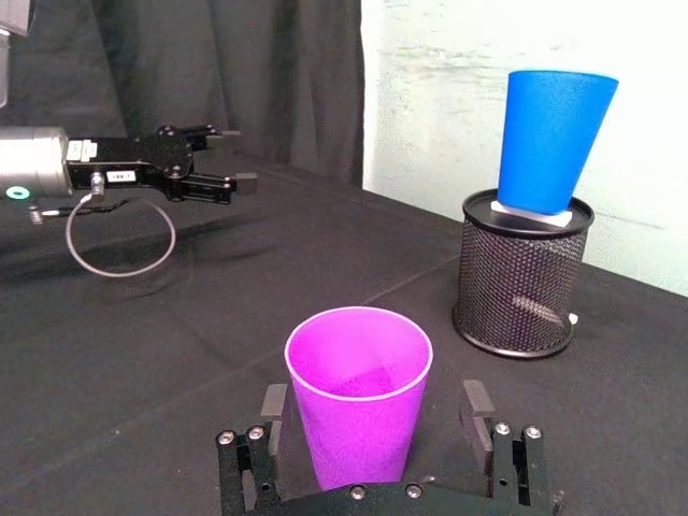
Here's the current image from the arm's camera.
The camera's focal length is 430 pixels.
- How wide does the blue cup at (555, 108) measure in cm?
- 5.1 centimetres
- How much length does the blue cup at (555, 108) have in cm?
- 8.2 centimetres
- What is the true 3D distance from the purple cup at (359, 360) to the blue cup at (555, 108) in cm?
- 18.1 centimetres
